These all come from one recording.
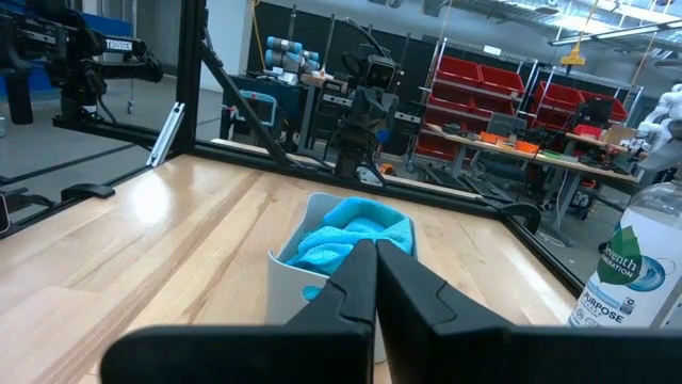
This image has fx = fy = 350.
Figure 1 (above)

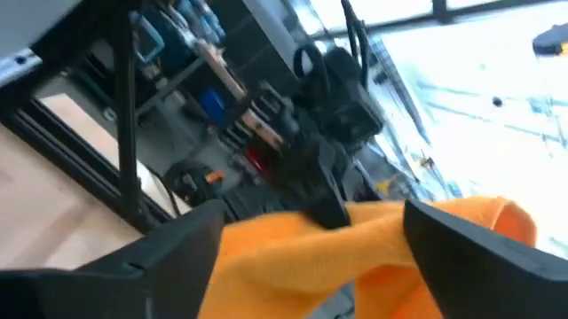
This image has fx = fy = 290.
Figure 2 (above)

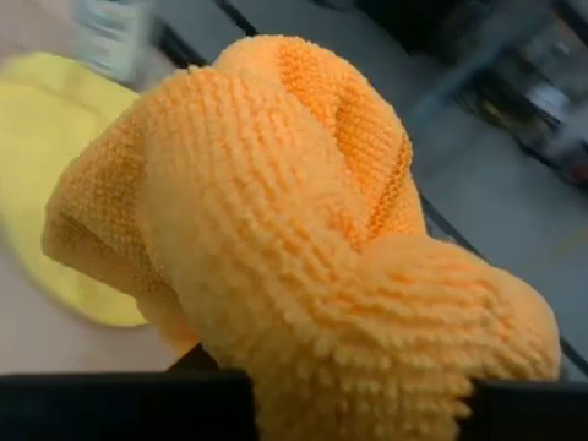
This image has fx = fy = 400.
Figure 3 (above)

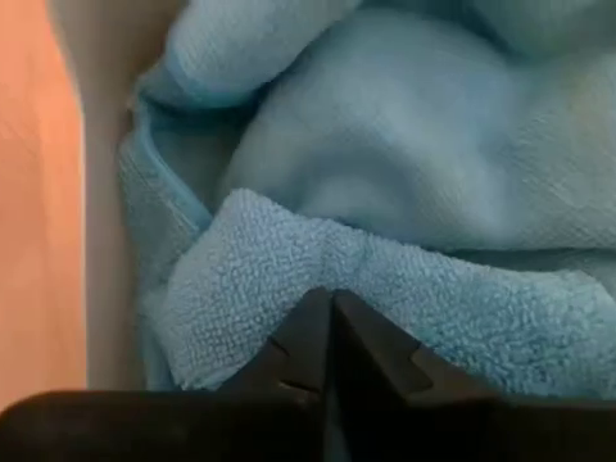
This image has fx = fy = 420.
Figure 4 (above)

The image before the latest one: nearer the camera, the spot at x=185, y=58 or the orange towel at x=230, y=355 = orange towel at x=230, y=355
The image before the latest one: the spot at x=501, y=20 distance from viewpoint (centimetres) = 206.8
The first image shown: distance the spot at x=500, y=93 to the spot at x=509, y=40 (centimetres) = 97.8
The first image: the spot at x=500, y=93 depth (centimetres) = 362.9
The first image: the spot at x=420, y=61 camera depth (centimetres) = 393.3
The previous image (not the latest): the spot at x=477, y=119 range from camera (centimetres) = 233.5
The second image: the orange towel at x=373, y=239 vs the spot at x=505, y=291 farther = orange towel at x=373, y=239
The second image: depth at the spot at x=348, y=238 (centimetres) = 12.9
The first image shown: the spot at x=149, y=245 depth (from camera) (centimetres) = 40.7
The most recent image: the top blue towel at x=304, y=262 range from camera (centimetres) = 10.5
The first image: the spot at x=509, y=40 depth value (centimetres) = 411.3
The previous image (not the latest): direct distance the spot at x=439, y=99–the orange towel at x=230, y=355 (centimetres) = 233.0
